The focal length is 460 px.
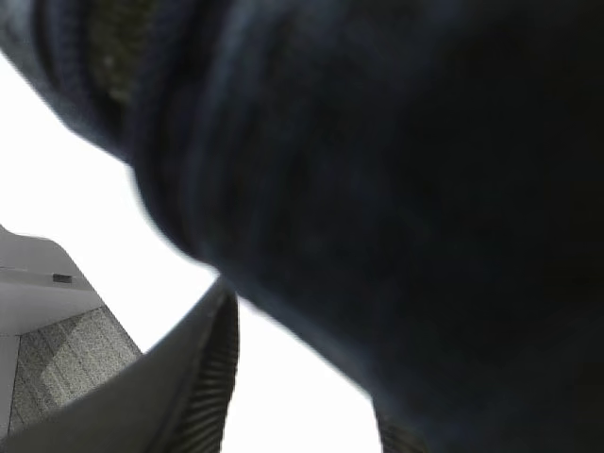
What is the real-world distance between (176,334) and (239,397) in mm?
131

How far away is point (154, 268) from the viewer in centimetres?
24.3

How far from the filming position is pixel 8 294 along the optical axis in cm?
97.1

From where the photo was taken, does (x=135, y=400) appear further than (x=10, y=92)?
No

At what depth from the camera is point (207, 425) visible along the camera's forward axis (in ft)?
0.263

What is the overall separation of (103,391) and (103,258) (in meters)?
0.207

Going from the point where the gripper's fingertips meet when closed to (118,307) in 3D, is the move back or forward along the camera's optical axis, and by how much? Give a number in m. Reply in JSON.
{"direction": "forward", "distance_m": 0.126}

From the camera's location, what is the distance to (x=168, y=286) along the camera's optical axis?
0.774ft

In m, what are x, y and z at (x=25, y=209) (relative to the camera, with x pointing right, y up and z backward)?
(-0.178, 0.000, -0.299)

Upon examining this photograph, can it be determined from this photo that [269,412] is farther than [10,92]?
No

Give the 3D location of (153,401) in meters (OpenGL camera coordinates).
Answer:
(-0.022, -0.027, -0.067)

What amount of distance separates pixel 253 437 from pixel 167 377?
142mm

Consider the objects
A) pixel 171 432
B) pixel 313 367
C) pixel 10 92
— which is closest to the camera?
pixel 171 432

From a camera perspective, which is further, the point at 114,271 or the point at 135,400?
the point at 114,271

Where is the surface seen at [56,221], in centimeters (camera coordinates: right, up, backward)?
(-15.1, -0.7, -28.4)

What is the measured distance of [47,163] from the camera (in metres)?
0.300

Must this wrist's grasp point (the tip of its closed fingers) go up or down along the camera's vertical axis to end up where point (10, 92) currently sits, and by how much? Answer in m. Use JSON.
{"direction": "up", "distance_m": 0.110}

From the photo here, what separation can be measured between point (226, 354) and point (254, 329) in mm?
115

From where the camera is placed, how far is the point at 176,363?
0.078 m

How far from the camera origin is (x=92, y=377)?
47.79 inches

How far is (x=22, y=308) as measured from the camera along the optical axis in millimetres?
1086

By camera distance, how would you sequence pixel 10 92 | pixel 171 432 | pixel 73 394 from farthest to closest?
1. pixel 73 394
2. pixel 10 92
3. pixel 171 432

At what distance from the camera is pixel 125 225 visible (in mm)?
258

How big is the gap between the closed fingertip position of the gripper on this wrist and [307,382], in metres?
0.085

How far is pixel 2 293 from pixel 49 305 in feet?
0.600

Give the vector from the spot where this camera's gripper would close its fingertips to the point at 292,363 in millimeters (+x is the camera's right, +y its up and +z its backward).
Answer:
(-4, -40, -76)
